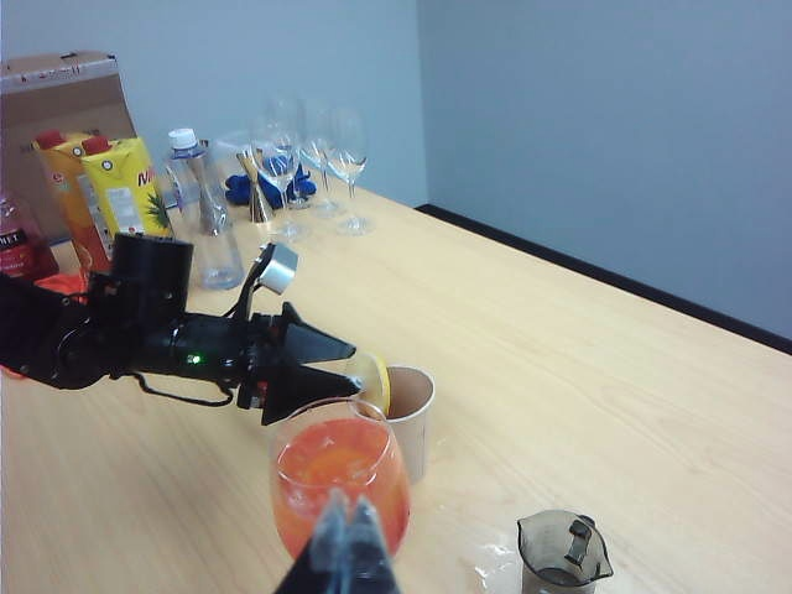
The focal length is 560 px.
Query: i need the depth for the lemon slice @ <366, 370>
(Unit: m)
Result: 0.505 m
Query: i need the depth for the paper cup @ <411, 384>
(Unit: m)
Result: 0.515 m
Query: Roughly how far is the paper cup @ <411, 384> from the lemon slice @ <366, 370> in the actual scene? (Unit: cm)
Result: 4.4 cm
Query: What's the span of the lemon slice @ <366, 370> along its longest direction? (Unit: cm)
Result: 5.8 cm
